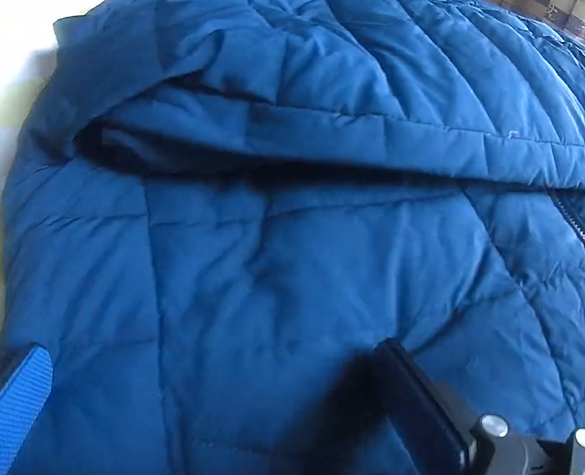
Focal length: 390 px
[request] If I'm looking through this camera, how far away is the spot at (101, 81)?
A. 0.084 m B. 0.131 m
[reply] B. 0.131 m
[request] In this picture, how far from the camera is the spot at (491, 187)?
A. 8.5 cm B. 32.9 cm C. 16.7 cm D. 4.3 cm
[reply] C. 16.7 cm
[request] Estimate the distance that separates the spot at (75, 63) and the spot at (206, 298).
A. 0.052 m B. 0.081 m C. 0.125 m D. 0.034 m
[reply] C. 0.125 m
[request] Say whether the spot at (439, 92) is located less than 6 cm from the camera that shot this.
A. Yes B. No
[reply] B. No
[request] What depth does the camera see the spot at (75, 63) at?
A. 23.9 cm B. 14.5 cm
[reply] B. 14.5 cm
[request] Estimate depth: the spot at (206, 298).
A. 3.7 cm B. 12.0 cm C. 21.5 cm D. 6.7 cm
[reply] B. 12.0 cm
